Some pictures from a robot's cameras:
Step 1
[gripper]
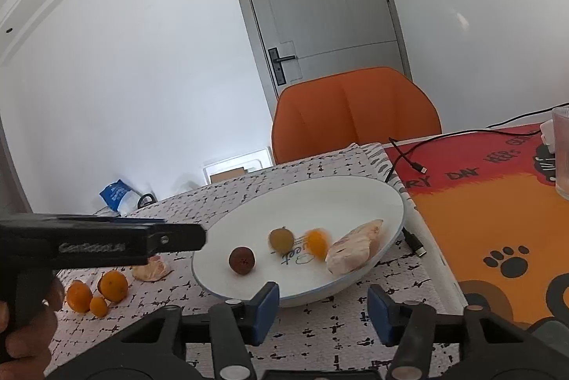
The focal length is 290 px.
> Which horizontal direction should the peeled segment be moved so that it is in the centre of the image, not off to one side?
Right.
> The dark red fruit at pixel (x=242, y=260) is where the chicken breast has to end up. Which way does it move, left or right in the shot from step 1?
Left.
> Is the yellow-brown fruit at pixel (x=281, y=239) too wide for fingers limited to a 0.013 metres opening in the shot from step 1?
Yep.
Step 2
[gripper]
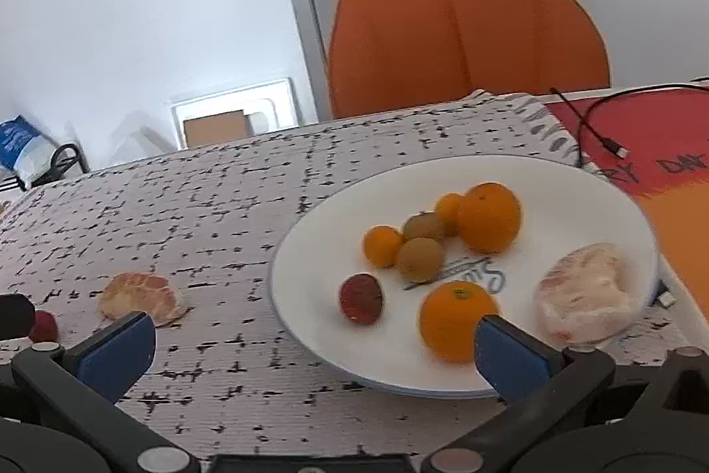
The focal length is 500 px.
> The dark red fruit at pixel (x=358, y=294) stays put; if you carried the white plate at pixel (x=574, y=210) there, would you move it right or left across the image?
Left.
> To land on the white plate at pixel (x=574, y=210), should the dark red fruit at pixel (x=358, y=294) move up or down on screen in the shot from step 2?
Up.
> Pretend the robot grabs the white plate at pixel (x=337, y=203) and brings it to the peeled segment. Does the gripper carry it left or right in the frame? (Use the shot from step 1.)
Left.
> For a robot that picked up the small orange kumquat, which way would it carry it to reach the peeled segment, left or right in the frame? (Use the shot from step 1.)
Left.
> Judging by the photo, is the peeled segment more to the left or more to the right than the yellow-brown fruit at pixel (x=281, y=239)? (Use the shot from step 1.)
Left.
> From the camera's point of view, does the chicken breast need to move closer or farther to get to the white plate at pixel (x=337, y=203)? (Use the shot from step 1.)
Farther.
